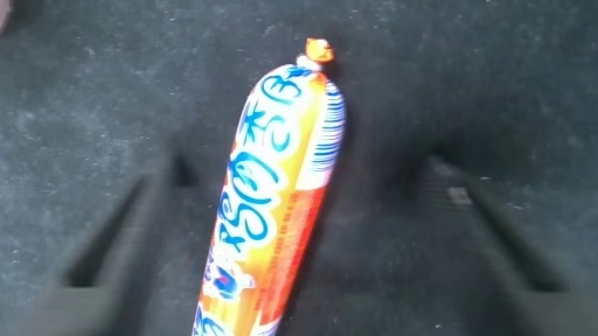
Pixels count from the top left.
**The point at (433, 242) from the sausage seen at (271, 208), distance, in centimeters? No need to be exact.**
Best guess: 6cm.

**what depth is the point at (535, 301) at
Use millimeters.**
That's 82mm.

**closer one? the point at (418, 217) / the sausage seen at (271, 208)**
The sausage seen at (271, 208), it seems.

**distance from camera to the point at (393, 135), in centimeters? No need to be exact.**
Around 12cm.

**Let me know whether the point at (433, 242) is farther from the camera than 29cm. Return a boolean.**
false

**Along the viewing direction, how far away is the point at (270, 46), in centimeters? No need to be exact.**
Maybe 10cm.

